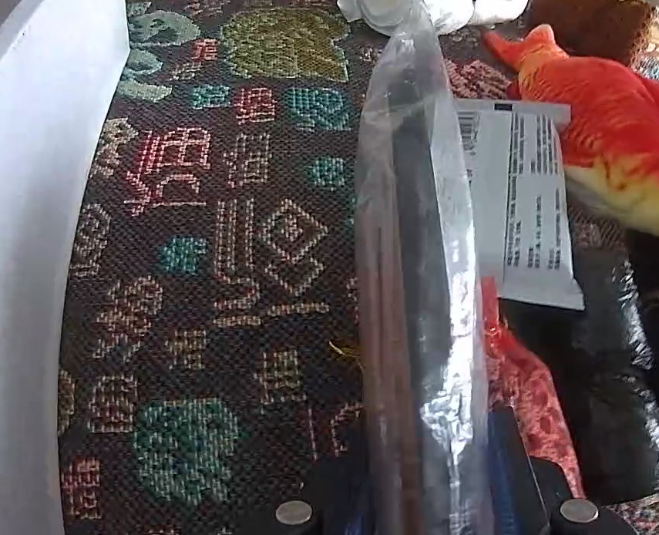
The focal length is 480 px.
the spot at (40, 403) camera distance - 5.8 in
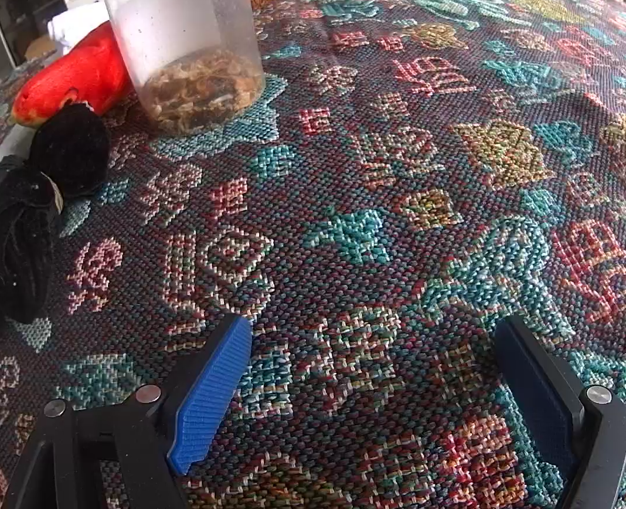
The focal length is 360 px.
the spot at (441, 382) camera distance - 4.3 in
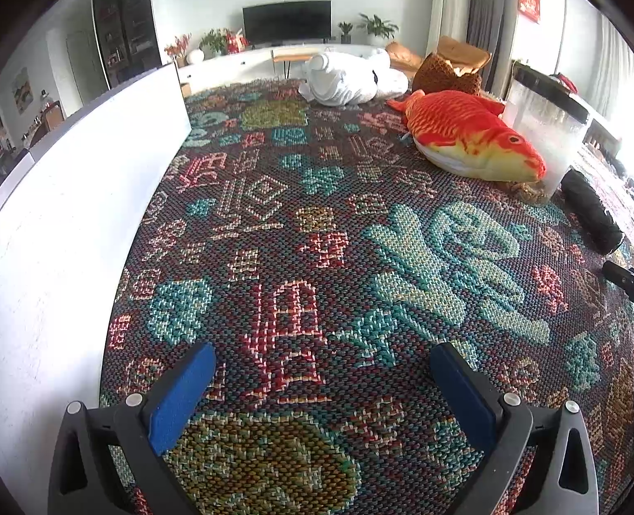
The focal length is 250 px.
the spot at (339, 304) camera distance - 5.0 in
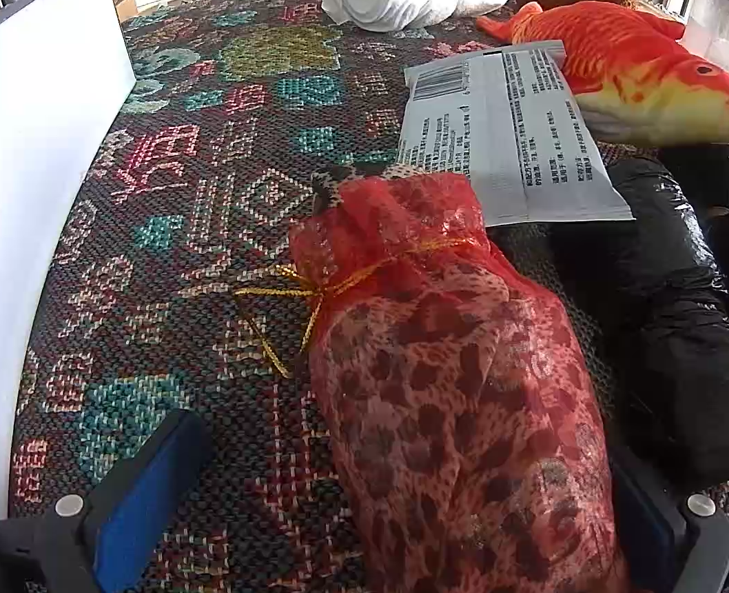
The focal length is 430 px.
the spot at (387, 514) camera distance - 2.9 in
